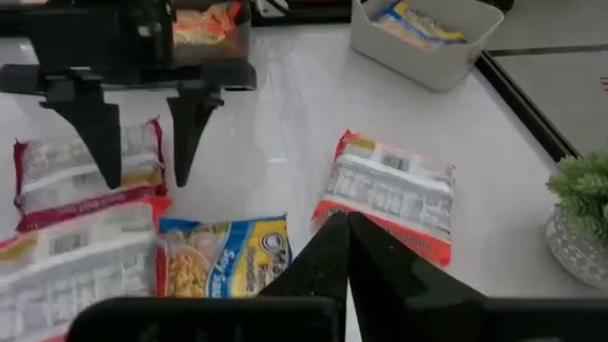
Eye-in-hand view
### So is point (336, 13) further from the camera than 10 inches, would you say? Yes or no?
Yes.

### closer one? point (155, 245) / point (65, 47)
Point (65, 47).

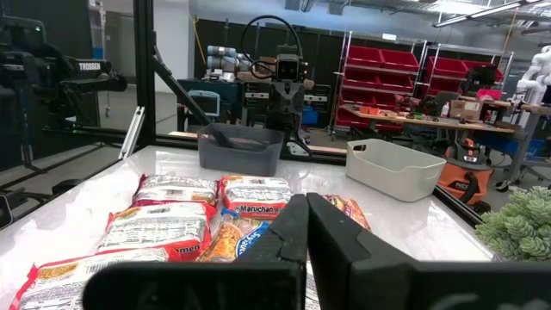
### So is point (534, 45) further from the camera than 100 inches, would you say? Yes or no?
Yes.

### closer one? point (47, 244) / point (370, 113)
Point (47, 244).

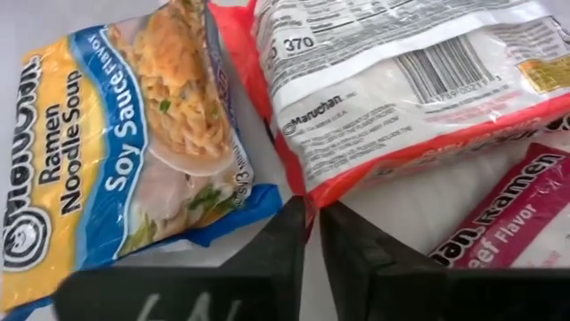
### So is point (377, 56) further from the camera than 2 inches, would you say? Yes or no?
Yes.

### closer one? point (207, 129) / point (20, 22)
Point (207, 129).

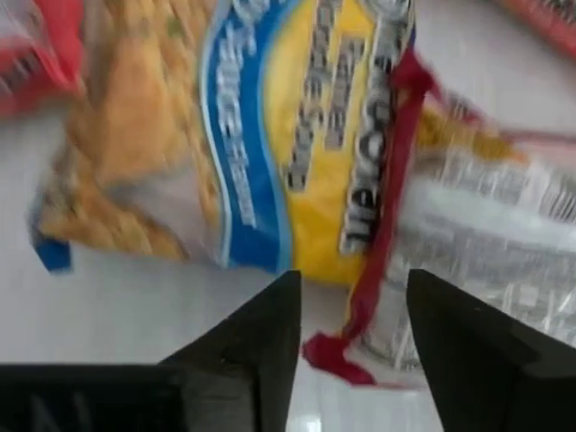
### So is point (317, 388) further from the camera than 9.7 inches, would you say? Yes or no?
No.

